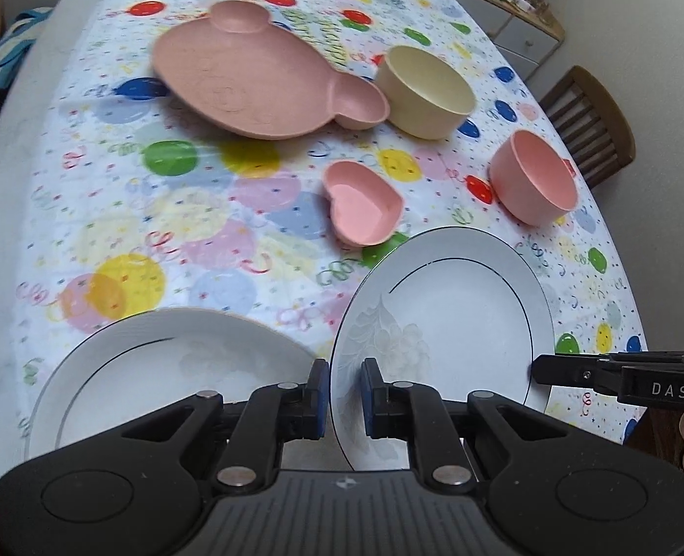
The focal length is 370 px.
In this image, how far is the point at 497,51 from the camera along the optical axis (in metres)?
0.597

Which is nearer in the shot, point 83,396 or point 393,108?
point 83,396

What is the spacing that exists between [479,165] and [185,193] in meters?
0.318

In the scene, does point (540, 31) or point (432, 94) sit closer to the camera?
point (432, 94)

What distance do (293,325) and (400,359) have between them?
0.092 meters

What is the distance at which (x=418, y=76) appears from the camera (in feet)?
1.238

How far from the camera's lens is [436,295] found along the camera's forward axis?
7.55 inches

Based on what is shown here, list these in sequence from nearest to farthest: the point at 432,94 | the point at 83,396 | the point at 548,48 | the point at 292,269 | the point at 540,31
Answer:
the point at 83,396 < the point at 292,269 < the point at 432,94 < the point at 540,31 < the point at 548,48

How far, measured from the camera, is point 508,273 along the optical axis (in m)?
0.209

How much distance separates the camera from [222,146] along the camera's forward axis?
0.906ft

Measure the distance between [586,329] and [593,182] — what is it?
0.786 m

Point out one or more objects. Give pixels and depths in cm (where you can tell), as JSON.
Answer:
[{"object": "pink bear plate", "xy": [251, 80], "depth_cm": 31.6}, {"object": "worktop", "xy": [1, 159]}, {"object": "white plate", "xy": [452, 311], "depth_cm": 19.5}]

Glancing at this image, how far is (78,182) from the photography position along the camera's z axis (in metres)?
0.219

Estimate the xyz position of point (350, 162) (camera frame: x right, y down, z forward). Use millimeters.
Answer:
(7, -95, 291)

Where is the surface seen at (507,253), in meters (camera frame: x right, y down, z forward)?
(0.101, -0.015, 0.209)

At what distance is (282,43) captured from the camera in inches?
12.86

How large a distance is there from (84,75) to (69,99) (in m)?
0.037

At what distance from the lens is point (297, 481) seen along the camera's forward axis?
0.190ft
